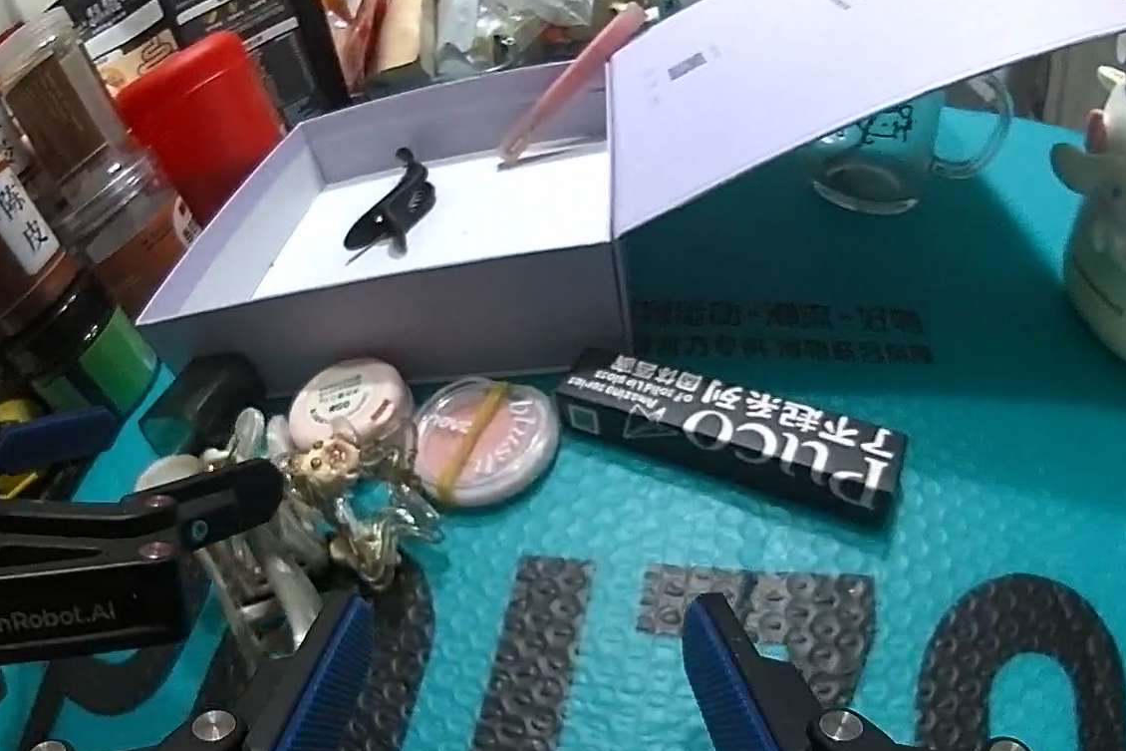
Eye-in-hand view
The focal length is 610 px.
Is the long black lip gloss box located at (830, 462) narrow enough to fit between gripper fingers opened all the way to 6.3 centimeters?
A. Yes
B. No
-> A
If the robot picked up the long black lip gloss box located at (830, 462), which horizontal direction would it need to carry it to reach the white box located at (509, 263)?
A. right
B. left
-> B
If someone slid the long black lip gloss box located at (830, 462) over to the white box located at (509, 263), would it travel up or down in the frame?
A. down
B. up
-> B
